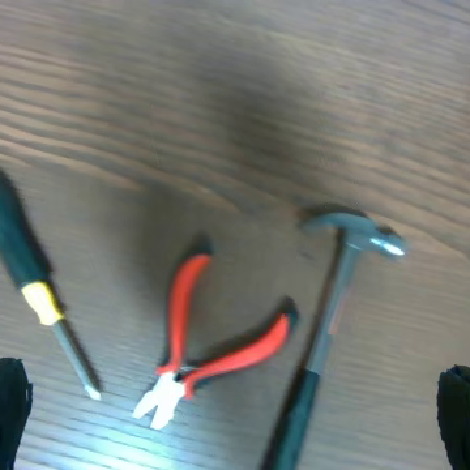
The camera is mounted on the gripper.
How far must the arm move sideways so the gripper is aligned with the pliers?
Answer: Left: 3.2 centimetres.
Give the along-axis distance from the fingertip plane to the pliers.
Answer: ~11.3 centimetres.
